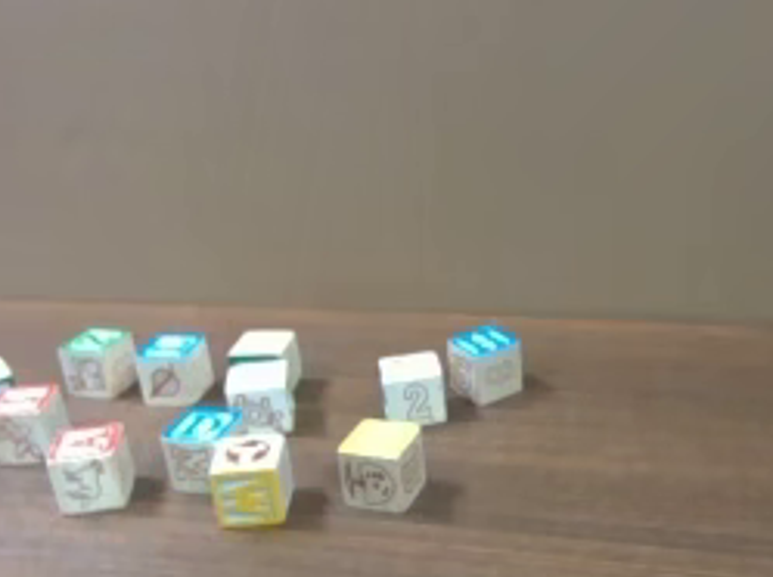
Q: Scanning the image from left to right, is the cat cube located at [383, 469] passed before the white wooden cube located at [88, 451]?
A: no
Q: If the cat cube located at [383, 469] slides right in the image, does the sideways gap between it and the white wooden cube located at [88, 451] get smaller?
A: no
